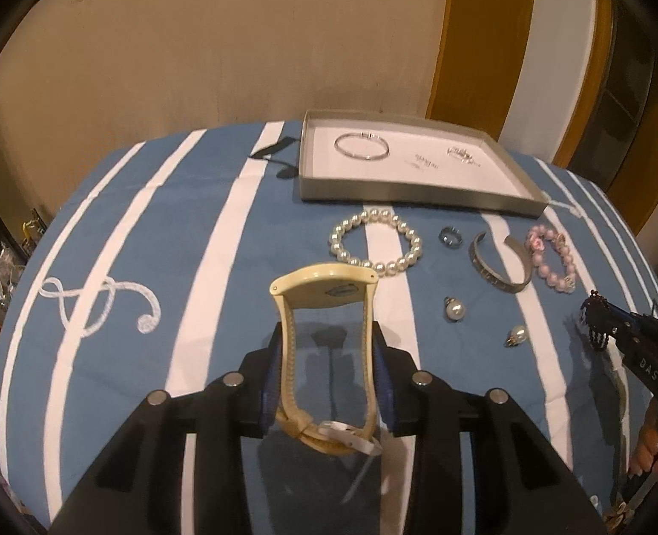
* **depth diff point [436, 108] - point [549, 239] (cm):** 14
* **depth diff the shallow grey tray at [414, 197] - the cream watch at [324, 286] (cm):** 12
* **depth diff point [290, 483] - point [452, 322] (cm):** -6
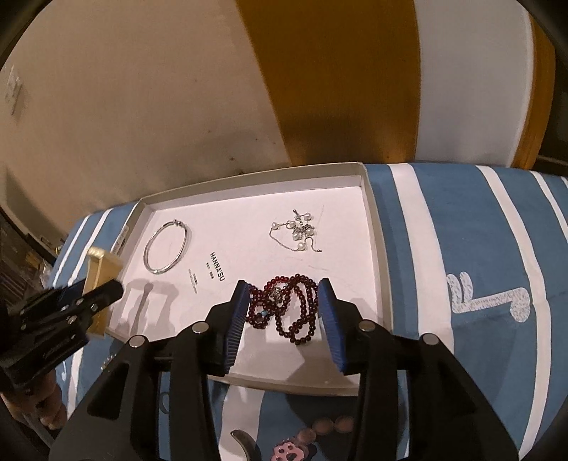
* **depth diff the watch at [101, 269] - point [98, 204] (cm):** -29
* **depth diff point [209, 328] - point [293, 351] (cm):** -6
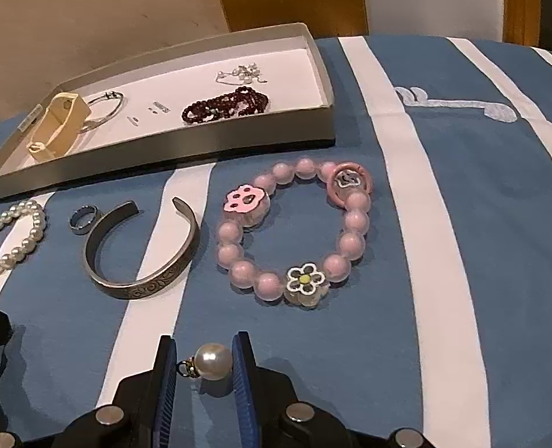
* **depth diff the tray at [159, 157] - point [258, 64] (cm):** -10
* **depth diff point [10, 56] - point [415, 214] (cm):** 21
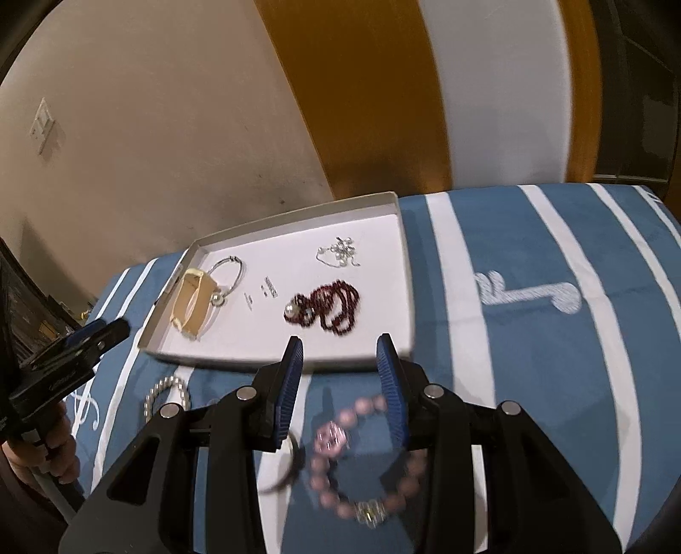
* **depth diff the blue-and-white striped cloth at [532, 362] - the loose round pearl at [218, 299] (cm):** -13
